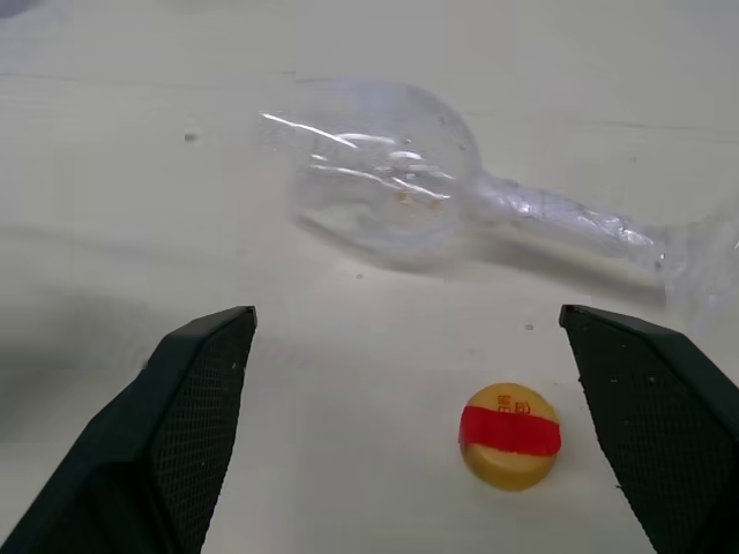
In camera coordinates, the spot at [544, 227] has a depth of 201 mm.
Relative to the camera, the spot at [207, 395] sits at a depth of 73 mm.
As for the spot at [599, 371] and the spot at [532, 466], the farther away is the spot at [532, 466].
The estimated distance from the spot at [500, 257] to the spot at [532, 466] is 99 mm.
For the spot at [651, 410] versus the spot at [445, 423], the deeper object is the spot at [445, 423].
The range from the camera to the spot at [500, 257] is 215 mm.
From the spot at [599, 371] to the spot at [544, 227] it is 125 mm.
